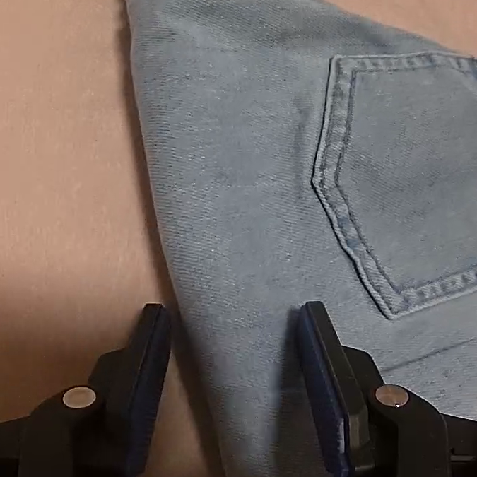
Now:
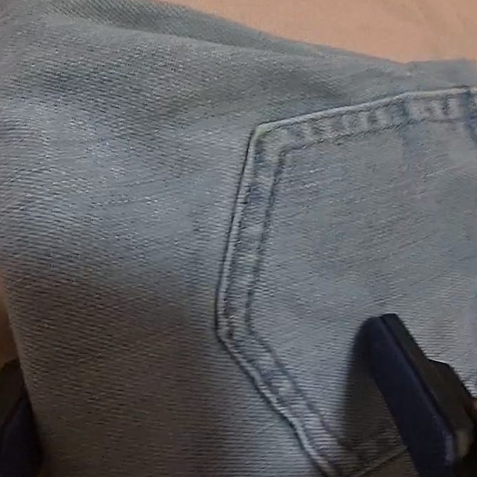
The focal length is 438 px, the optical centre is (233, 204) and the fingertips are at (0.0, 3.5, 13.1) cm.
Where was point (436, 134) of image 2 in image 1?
[455, 75]
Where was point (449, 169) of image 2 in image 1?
[468, 96]
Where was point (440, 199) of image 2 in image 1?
[464, 115]
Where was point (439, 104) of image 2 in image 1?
[454, 60]
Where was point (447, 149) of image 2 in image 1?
[464, 84]
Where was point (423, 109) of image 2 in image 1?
[444, 60]
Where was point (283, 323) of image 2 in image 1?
[361, 183]
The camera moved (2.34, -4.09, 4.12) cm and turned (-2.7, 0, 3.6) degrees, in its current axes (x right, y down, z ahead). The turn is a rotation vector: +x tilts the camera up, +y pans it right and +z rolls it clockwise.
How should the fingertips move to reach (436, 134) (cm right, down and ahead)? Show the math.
In image 1: (455, 75)
Lens distortion: too large to triangulate
Depth ≈ 11.2 cm
Right of the camera ≈ 5.7 cm
Down from the camera ≈ -1.9 cm
Offset = (right, down, depth) - fingertips = (5.7, -1.9, 11.2) - (0.0, 3.5, 13.1) = (5.7, -5.4, -1.9) cm
Between the fingers? no
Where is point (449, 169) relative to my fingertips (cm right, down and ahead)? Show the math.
In image 1: (468, 96)
Lens distortion: too large to triangulate
Depth ≈ 11.3 cm
Right of the camera ≈ 6.1 cm
Down from the camera ≈ -1.0 cm
Offset = (right, down, depth) - fingertips = (6.1, -1.0, 11.3) - (0.0, 3.5, 13.1) = (6.1, -4.5, -1.8) cm
Between the fingers? no
